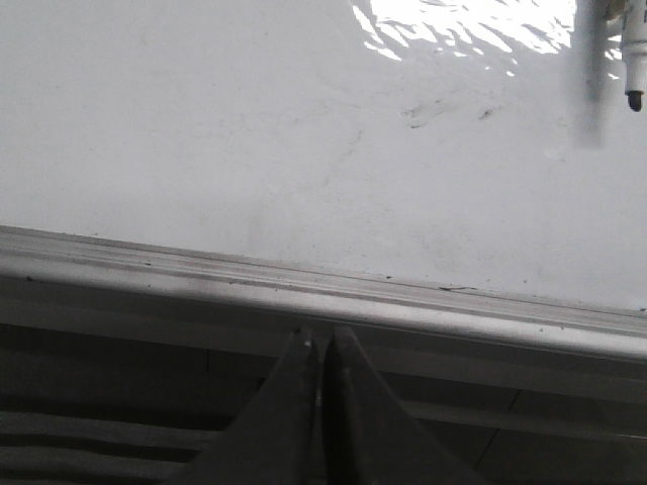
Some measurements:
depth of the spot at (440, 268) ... 0.197m
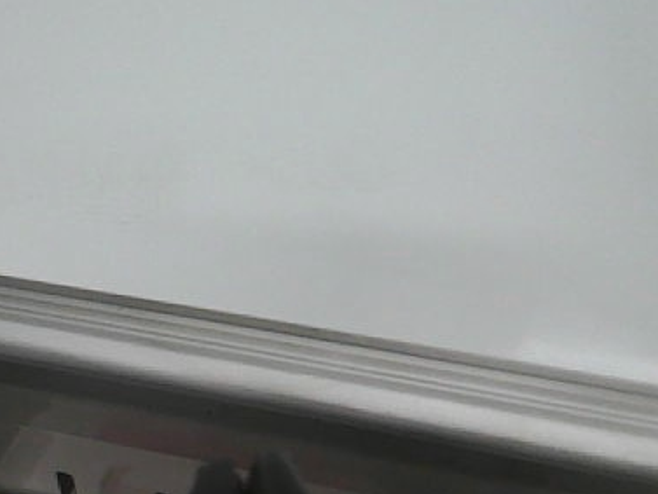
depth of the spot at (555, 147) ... 0.239m
